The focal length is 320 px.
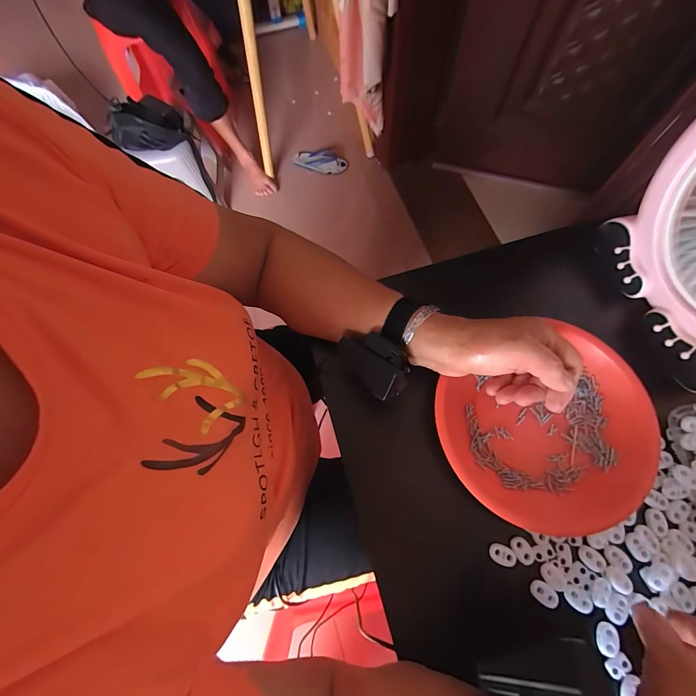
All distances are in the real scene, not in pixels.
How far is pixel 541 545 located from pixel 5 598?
1.165ft

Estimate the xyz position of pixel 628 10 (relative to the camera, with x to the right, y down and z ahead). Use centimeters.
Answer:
(72.7, -87.5, 83.6)

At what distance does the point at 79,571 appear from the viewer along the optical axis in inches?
5.71

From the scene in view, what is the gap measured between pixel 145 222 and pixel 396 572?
0.39 meters

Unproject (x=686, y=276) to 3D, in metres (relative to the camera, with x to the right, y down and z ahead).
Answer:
(0.320, -0.068, 0.304)

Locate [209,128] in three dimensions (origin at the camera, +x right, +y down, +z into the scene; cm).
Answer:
(-52.7, -83.2, 122.2)

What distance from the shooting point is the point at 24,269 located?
0.525ft

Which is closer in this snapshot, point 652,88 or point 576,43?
point 576,43

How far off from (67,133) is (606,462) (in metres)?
0.48

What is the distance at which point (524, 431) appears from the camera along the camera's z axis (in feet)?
1.05

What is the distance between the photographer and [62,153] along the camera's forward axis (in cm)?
17.6

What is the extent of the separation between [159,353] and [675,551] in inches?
17.67

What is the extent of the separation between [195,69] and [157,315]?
4.019 ft

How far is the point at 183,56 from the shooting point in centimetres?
99.0

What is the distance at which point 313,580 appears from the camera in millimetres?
367

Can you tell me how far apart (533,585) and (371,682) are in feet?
0.51

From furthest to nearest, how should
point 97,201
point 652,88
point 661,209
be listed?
point 652,88 → point 661,209 → point 97,201

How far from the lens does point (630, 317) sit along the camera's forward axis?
37.0cm

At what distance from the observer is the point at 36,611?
130mm

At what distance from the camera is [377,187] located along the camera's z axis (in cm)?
149.6

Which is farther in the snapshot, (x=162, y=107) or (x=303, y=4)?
(x=303, y=4)

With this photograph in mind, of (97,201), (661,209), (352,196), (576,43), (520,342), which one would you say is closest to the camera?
(97,201)
